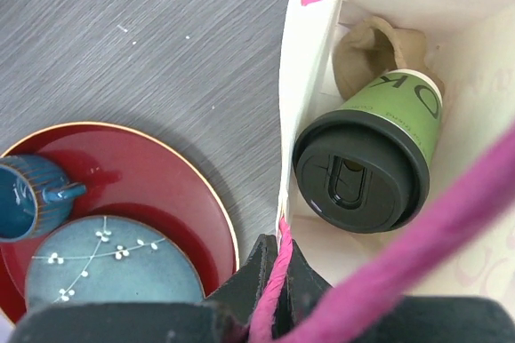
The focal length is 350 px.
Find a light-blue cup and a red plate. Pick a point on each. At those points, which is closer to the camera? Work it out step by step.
Light-blue cup: at (38, 193), depth ≈ 32.8 cm
Red plate: at (137, 179), depth ≈ 38.3 cm
Compare the depths: 32.8 < 38.3
Closer to the camera: light-blue cup
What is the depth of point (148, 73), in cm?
36.1
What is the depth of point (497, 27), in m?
0.218
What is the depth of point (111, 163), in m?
0.379
